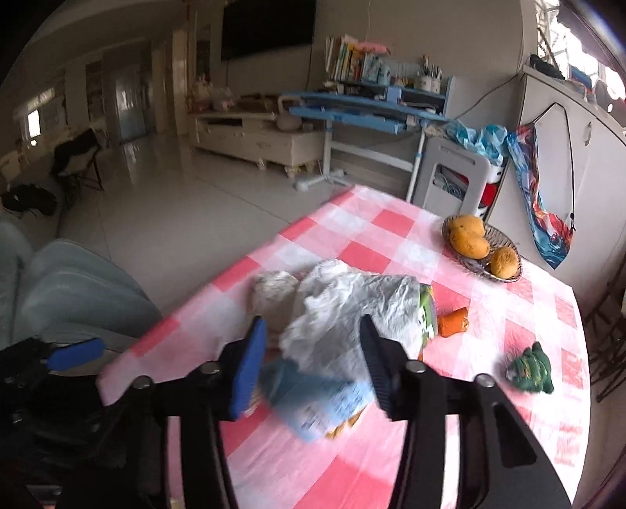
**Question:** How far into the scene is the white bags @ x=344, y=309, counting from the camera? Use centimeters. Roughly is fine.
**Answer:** 15 cm

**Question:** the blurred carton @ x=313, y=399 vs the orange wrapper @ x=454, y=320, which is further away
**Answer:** the orange wrapper

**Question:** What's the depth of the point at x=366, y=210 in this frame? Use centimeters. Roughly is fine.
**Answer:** 37 cm

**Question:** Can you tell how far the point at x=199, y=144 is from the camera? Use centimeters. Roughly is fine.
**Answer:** 206 cm

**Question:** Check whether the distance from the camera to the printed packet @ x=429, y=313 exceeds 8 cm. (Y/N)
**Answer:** Y

